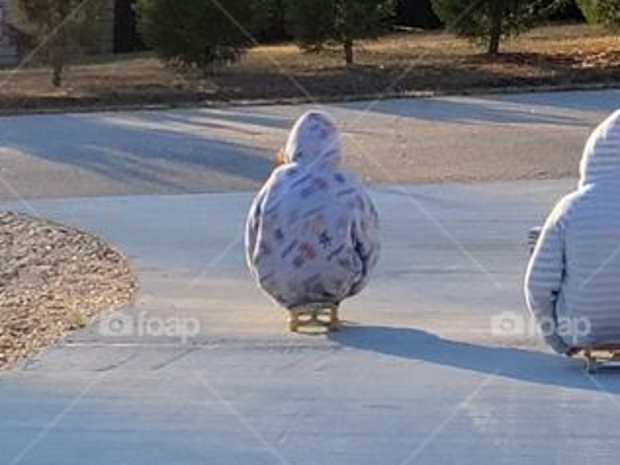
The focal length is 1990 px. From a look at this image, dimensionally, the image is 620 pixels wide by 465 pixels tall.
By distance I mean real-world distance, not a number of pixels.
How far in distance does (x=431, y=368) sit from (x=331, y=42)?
1528cm

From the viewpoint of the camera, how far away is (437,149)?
17553 mm

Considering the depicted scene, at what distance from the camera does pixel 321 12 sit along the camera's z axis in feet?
77.4

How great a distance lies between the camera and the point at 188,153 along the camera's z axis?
59.8 feet

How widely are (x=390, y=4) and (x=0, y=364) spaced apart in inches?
576

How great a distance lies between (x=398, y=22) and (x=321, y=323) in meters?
24.7

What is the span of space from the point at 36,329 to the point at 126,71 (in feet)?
52.3

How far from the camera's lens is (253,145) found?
18463 mm

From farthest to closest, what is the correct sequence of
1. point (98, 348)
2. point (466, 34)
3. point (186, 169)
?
point (466, 34) > point (186, 169) > point (98, 348)

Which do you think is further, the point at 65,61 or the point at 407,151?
the point at 65,61

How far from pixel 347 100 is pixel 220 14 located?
270cm

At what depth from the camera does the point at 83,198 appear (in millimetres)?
16314

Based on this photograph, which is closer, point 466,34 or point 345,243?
point 345,243

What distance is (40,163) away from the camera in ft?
60.3

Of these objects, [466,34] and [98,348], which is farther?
[466,34]

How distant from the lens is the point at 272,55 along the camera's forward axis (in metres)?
27.0

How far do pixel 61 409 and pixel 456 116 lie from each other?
38.0ft

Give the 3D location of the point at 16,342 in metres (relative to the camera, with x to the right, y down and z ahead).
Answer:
(-1.49, 0.56, 10.40)

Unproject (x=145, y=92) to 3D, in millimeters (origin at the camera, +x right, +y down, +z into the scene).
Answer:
(-1883, -1614, 23185)

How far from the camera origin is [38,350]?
997cm

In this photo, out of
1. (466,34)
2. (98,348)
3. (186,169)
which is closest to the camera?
(98,348)

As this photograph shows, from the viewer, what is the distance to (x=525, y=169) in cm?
1620

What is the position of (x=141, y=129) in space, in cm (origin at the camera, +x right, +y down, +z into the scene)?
(-168, -103, 2023)
